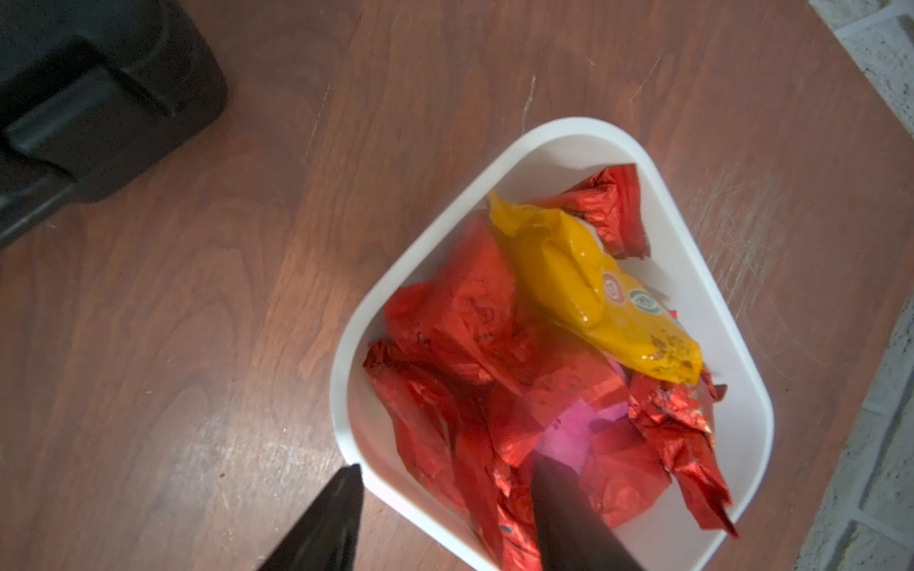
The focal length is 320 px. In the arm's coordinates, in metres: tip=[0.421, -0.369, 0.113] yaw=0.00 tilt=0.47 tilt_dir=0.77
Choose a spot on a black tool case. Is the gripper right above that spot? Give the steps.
Black tool case: pixel (74, 99)
Going straight down, the gripper lands at: (393, 362)
Error right in the picture ~ -0.091 m
Error up in the picture ~ 0.101 m
Picture right, in the arm's axes = (cos(yaw), sin(yaw)) = (cos(0.00), sin(0.00)) = (1.000, 0.000)
Picture up, in the arm's axes = (-sin(yaw), cos(yaw)) = (0.000, 1.000)
Move = error right * picture right + error up * picture up = -0.091 * (1.000, 0.000) + 0.101 * (0.000, 1.000) = (-0.091, 0.101) m
New position = tip + move = (0.421, -0.369) + (-0.091, 0.101) = (0.330, -0.268) m
Length of the move = sqrt((-0.091)**2 + 0.101**2) = 0.136 m
Lined up (within 0.02 m)? 0.136 >= 0.02, so no
